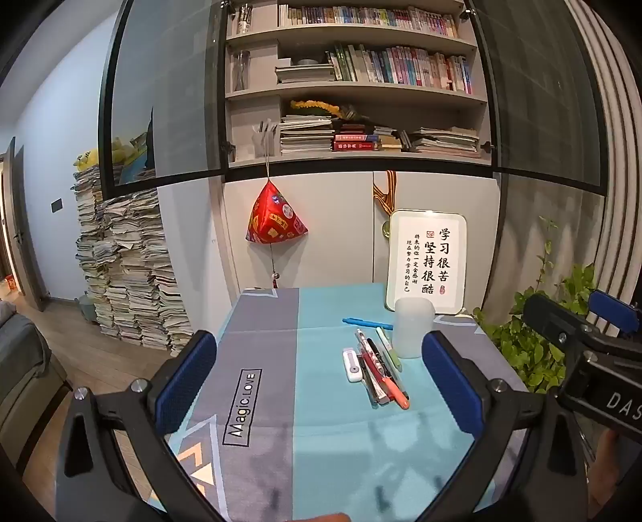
The distance between the lens and the pens at pixel <381, 372> is 379 mm.
The point at <407, 358> appears at a camera distance of 412 mm.
Measured in 3D, the distance from the point at <236, 125> to the table at pixel <265, 349> is 793 mm.
Of the two, the table at pixel <265, 349> and the point at <402, 379>, the farther is the table at pixel <265, 349>.
